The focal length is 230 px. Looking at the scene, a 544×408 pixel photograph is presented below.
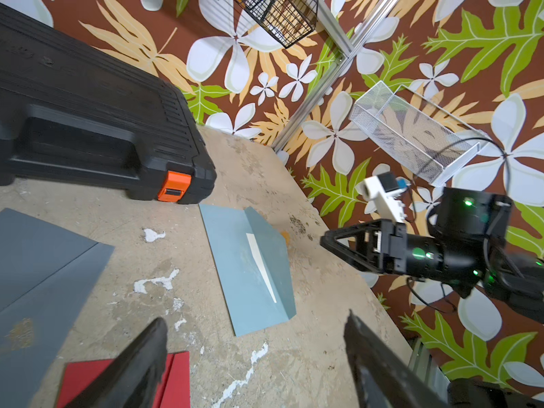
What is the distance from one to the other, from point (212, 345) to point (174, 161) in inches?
9.25

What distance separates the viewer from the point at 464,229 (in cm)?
31.1

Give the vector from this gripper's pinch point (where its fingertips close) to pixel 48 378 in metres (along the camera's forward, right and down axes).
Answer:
(0.081, -0.176, 0.084)

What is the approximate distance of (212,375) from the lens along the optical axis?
0.259m

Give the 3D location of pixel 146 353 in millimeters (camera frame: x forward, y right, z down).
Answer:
(75, -43, 47)

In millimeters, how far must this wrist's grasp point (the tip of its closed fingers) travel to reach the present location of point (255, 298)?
284

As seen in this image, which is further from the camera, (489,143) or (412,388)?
(489,143)

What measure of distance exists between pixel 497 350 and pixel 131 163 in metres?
0.828

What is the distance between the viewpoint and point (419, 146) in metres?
0.648

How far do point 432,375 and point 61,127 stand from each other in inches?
32.91

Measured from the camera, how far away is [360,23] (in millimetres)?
715

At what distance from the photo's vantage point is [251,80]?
2.160 ft

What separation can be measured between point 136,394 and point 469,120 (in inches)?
30.36

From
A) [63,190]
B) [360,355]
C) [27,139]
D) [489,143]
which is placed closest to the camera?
[360,355]

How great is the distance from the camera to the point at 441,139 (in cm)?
61.5

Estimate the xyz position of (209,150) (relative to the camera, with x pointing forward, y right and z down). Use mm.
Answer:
(567, -158, -126)

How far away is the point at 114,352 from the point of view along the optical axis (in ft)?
0.701

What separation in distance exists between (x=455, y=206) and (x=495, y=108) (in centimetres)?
41.4

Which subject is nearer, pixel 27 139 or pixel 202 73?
pixel 27 139

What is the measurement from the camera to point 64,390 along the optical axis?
0.178 m

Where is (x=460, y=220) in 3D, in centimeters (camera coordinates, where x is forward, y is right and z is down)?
(31.3, 24.4, 2.0)

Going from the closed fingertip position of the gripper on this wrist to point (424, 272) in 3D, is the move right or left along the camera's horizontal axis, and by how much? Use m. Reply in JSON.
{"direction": "right", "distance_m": 0.214}

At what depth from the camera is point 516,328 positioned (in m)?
0.533

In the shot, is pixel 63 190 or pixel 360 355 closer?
pixel 360 355

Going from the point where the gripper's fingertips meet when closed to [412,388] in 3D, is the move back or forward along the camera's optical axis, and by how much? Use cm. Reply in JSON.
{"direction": "back", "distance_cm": 3.3}

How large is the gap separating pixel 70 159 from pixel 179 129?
0.172 metres

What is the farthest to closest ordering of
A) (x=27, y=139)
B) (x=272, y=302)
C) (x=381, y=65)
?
(x=381, y=65)
(x=272, y=302)
(x=27, y=139)
